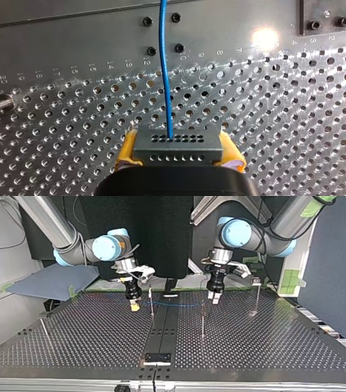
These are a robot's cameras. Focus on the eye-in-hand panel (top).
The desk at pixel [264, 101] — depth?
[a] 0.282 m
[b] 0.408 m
[a]
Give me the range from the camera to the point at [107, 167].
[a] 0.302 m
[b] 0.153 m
[a]
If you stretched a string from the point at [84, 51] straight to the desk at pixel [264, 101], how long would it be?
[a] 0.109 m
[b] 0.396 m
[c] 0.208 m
[c]
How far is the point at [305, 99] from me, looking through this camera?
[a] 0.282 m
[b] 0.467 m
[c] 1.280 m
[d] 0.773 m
[a]
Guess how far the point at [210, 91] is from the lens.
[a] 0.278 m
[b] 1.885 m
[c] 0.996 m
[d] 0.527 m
[a]
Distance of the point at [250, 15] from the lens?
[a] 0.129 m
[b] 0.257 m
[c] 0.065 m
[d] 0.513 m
[b]
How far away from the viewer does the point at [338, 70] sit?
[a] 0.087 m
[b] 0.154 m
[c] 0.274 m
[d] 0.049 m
[c]
